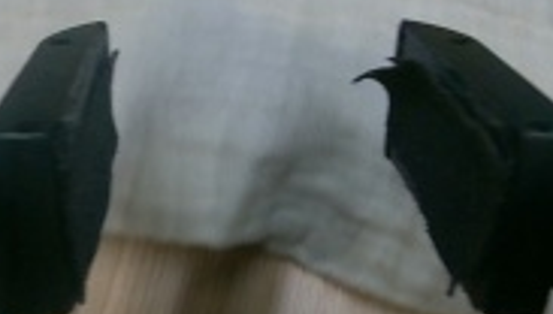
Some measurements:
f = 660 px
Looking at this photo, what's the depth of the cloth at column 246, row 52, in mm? ~140mm
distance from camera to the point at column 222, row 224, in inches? ~5.2in
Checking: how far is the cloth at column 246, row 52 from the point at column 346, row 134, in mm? ~27mm
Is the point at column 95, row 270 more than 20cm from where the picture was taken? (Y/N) N
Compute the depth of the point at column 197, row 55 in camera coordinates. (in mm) ~138mm
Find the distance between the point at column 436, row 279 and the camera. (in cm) ~14.1cm
